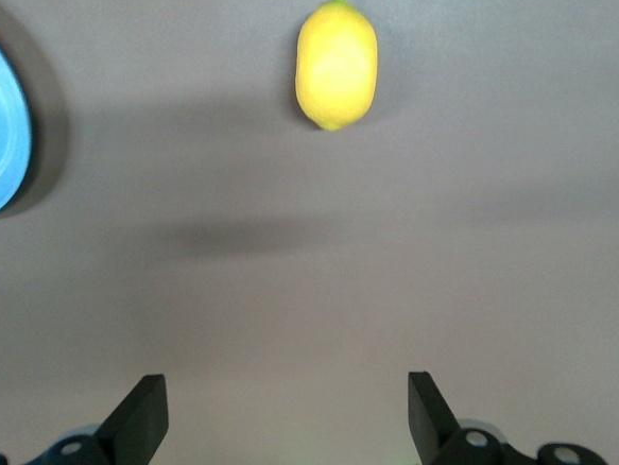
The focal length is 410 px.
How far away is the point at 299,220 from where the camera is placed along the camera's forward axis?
1.236 feet

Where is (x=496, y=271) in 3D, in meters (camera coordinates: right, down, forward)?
(0.184, 0.038, 0.400)

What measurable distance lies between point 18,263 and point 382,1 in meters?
0.40

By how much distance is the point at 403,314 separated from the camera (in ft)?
1.37

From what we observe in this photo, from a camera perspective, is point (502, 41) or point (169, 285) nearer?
point (502, 41)

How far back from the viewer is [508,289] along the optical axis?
409 mm

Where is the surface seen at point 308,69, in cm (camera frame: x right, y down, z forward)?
(-0.1, -11.2, 28.0)

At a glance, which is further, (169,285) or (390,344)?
(390,344)

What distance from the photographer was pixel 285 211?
37.3cm

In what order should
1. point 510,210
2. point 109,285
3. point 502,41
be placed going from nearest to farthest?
point 502,41, point 510,210, point 109,285

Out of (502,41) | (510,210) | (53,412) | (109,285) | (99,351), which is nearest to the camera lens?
(502,41)

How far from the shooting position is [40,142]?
1.132 feet

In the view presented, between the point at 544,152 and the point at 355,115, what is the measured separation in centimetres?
18.3

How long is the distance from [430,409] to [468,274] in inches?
12.05

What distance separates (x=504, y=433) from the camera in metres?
0.49

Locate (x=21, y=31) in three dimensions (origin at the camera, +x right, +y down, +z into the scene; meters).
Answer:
(-0.219, -0.153, 0.312)

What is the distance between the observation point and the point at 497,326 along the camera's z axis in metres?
0.43

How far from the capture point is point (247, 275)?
39.8cm

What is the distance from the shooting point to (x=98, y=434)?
0.12 meters

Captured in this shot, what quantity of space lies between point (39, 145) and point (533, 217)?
1.449ft

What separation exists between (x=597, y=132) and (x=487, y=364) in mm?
258

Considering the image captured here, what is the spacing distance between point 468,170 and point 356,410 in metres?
0.29
